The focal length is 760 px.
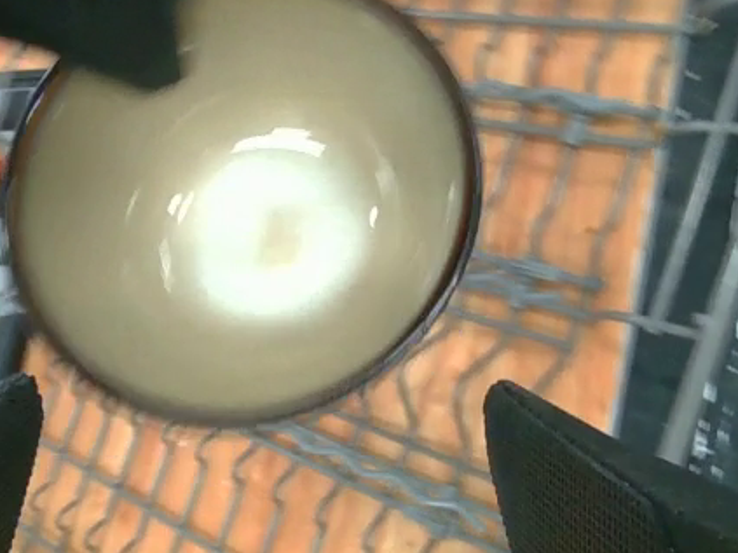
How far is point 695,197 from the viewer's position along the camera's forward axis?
1.189 feet

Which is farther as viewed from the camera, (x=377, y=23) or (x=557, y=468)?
(x=377, y=23)

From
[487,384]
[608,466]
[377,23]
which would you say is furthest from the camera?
[487,384]

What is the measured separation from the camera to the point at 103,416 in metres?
0.483

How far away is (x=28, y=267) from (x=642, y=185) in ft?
0.960

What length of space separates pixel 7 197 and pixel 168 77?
53mm

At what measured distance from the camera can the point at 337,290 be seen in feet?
0.668

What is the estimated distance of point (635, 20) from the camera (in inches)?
15.40

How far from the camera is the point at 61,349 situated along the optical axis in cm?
16.4

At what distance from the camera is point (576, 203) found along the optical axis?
38.4 cm

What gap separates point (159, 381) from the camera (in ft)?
0.563

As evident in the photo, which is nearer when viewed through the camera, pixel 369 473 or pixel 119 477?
pixel 369 473

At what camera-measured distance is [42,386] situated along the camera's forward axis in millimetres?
515

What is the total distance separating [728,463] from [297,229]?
0.225 m

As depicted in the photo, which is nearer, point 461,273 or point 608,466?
point 608,466

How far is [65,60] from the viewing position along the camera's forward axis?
0.171 m

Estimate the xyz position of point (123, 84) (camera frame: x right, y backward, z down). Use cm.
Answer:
(-6.3, -18.8, -4.9)

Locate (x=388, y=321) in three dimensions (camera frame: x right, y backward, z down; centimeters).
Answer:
(0.4, -17.3, 1.0)

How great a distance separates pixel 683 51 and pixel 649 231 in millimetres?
87

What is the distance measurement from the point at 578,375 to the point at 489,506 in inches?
2.94

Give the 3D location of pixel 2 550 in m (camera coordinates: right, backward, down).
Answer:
(-0.061, -0.118, 0.046)

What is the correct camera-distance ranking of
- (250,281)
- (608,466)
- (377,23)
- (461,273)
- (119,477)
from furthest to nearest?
(119,477) > (250,281) > (377,23) > (461,273) > (608,466)

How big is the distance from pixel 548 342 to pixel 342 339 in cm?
21.1
